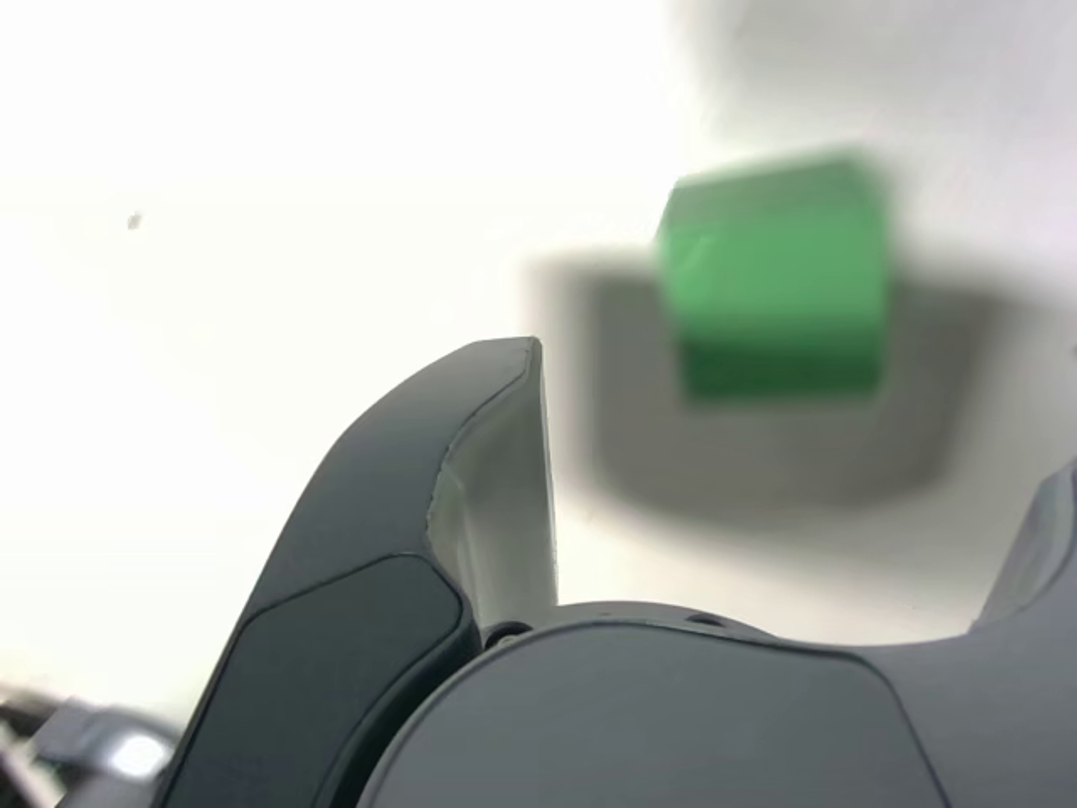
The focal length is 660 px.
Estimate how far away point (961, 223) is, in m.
0.14
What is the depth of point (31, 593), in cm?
34.6
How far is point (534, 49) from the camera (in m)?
0.14
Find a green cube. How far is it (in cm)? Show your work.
Position in the image: (776, 285)
Opposite edges: (664, 287), (888, 274)
Size in the image = √((888 − 664)² + (287 − 274)²) = 224 px
Real size ≈ 3.8 cm
Depth = focal length × real size / size in the image = 660 × 3.8 / 224 = 11.2 cm
